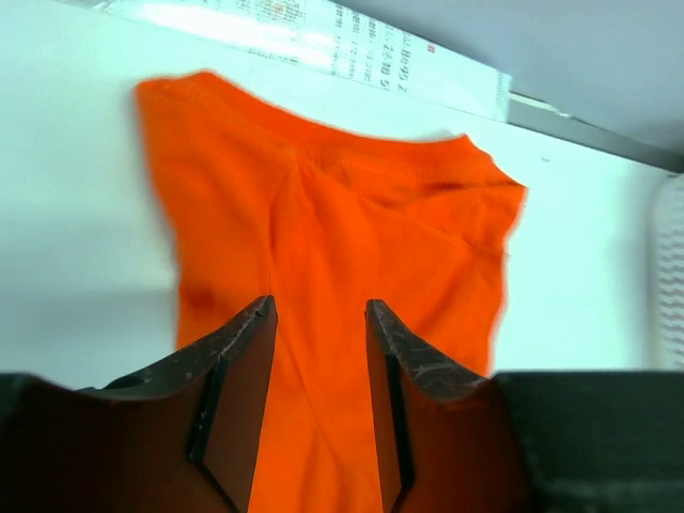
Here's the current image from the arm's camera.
[request] How far is it from the fingertips to the orange cloth @ x=322, y=218?
[reply] It measures 4 inches.
